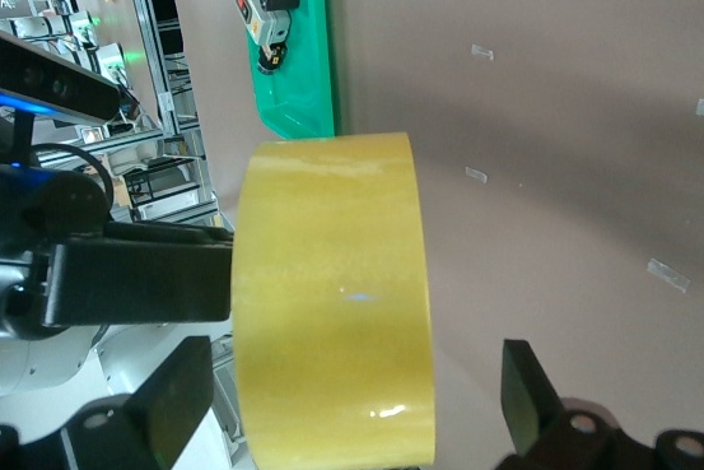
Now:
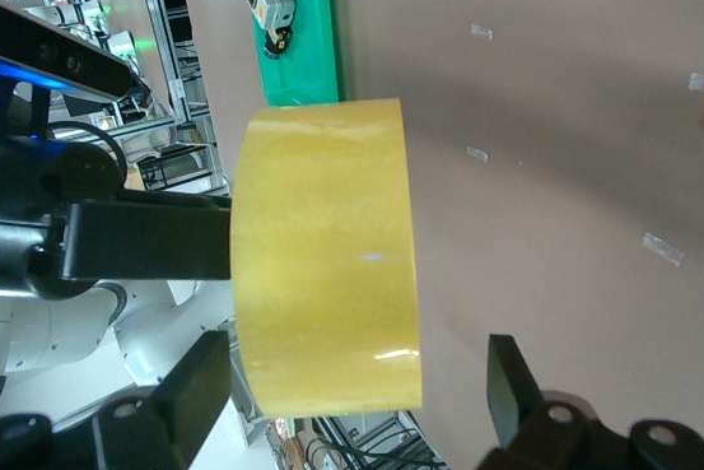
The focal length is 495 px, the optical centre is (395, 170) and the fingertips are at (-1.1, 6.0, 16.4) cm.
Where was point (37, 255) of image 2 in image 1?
[16, 295]
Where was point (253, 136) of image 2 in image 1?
[256, 176]
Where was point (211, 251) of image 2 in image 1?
[207, 292]
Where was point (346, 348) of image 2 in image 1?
[355, 406]
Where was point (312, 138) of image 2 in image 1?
[318, 178]
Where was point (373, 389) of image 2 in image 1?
[383, 446]
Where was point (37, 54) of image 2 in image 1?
[22, 78]
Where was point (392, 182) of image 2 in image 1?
[405, 227]
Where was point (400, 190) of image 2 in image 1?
[413, 236]
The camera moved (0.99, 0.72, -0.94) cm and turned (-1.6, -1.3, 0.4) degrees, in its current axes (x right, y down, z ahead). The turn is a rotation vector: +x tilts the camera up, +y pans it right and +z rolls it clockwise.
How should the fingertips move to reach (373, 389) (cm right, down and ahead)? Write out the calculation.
In image 1: (383, 446)
Lens distortion: small
Without the rotation = (383, 446) rotated by (1.6, 1.3, -0.4) degrees = (396, 428)
Disparity in y = 428 - 389 = 39 px
Pixels from centre = 428 - 170 = 258 px
Depth = (focal length * move down - pixels from centre * move ahead) / disparity = (495 * 0.72 - 258 * (-0.94)) / 39 = (356.4 - (-242.52)) / 39 = 598.92 / 39 = 15.4 cm
Right of the camera = (x - centre x) * depth / focal length = (373 - 395) * 15.4 / 495 = -0.7 cm
Down from the camera = (y - centre y) * depth / focal length = (389 - 170) * 15.4 / 495 = 6.8 cm
Offset = (right, down, depth) - fingertips = (-0.7, 6.8, 15.4) - (-1.1, 6.0, 16.4) = (0.4, 0.8, -1.0) cm
Would closing now pinch that exact spot? yes
